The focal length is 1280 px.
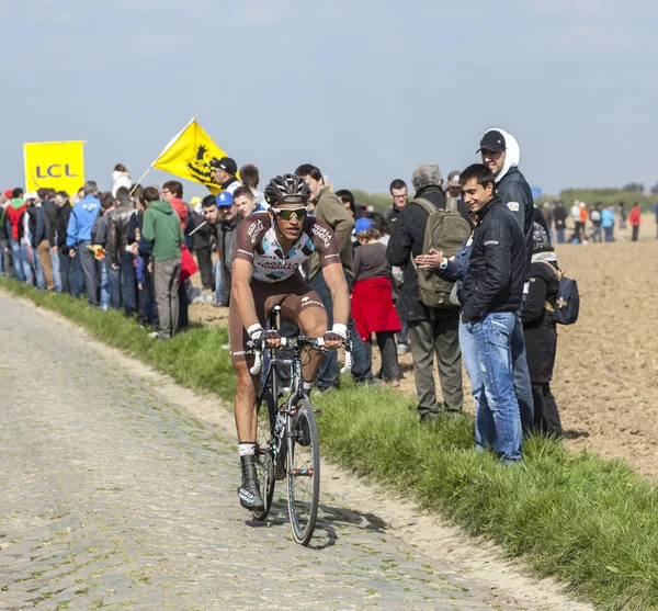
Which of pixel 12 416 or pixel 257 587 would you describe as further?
pixel 12 416

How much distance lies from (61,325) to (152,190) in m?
6.38

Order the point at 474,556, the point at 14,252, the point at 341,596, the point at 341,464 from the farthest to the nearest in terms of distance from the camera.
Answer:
the point at 14,252 > the point at 341,464 > the point at 474,556 > the point at 341,596

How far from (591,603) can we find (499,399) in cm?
242

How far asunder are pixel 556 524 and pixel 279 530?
5.89 ft

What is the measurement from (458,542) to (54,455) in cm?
388

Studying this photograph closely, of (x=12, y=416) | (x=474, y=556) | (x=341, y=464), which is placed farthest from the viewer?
(x=12, y=416)

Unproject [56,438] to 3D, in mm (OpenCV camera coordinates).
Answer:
(-2450, 1193, 11477)

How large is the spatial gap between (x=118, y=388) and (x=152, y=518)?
7395 millimetres

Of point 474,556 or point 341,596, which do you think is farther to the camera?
point 474,556

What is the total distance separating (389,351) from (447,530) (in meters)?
6.04

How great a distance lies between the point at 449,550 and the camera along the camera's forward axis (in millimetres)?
8156

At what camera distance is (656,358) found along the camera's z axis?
17078mm

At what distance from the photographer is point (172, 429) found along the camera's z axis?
41.4ft

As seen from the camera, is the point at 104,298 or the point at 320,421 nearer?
the point at 320,421

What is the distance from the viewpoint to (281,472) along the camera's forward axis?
8.07 meters

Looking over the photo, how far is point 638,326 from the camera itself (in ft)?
67.8

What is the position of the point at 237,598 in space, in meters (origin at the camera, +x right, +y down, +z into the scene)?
(-0.45, 1.43, 6.25)

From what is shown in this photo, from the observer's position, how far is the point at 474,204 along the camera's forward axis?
880 cm

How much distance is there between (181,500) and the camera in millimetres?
8922

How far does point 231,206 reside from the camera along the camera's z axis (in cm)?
1391

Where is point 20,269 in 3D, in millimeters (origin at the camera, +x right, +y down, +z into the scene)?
(-7806, -915, 32281)

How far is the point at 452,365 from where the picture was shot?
36.6 ft
